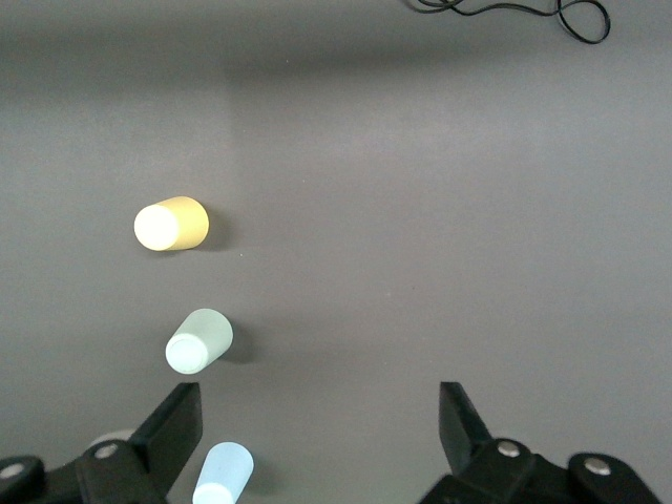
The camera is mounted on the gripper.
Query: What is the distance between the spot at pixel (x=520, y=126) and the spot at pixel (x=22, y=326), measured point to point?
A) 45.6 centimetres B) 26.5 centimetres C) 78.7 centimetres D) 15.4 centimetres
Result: C
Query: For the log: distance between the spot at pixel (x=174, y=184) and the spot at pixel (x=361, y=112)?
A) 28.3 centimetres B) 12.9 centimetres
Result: A
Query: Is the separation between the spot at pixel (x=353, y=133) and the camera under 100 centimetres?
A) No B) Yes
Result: B
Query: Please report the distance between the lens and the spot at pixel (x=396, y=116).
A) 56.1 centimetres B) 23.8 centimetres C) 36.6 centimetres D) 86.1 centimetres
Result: A
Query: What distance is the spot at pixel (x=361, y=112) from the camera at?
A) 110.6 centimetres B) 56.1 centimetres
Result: B
